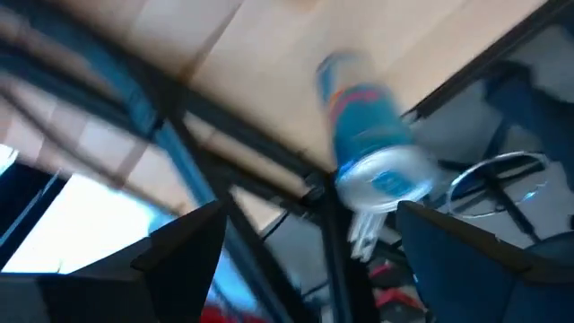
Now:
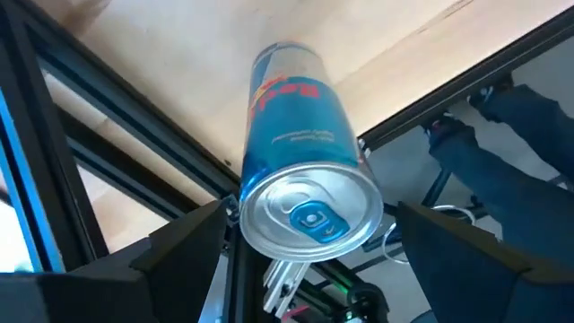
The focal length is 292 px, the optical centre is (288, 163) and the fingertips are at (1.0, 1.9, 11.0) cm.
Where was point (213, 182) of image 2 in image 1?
[296, 168]
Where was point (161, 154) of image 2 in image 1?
[250, 152]
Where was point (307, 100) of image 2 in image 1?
[370, 103]
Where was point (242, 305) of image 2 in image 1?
[338, 255]
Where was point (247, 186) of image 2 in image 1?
[343, 170]
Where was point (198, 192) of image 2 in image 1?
[282, 177]
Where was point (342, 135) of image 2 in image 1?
[400, 125]
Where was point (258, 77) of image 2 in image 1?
[325, 86]
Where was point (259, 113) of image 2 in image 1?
[338, 119]
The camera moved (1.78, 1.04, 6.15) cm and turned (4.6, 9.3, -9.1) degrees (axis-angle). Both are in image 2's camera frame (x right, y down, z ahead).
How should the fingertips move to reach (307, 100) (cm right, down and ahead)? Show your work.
Match in image 1: (370, 103)
Lens distortion: small
Corrected for the turn = (370, 103) rotated by (-4.6, -9.3, 9.1) degrees = (326, 138)
Parallax in y = 138 - 100 = 38 px
Pixels from centre = 138 - 163 = -25 px
Depth = (focal length × move down - pixels from centre × move ahead) / parallax = (292 × 1.04 - (-25) × 6.15) / 38 = (303.68 - (-153.75)) / 38 = 457.43 / 38 = 12.0 cm
Right of the camera = (x - centre x) × depth / focal length = (307 - 288) × 12.0 / 292 = 0.8 cm
Down from the camera = (y - centre y) × depth / focal length = (100 - 163) × 12.0 / 292 = -2.6 cm
Offset = (right, down, depth) - fingertips = (0.8, -2.6, 12.0) - (1.0, 1.9, 11.0) = (-0.2, -4.5, 1.0) cm
Between the fingers? no
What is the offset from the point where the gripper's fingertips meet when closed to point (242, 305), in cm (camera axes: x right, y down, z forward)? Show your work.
Match in image 1: (338, 255)
Lens distortion: small
Corrected for the turn = (338, 255) rotated by (-4.6, -9.3, 9.1) degrees = (274, 283)
Parallax in x = 274 - 242 = 32 px
Pixels from centre = 274 - 288 = -14 px
Depth = (focal length × move right - pixels from centre × move ahead) / parallax = (292 × 1.78 - (-14) × 6.15) / 32 = (519.76 - (-86.1)) / 32 = 605.86 / 32 = 18.9 cm
Right of the camera = (x - centre x) × depth / focal length = (242 - 288) × 18.9 / 292 = -3.0 cm
Down from the camera = (y - centre y) × depth / focal length = (305 - 163) × 18.9 / 292 = 9.2 cm
Offset = (right, down, depth) - fingertips = (-3.0, 9.2, 18.9) - (1.0, 1.9, 11.0) = (-4.0, 7.3, 7.9) cm
Between the fingers? no
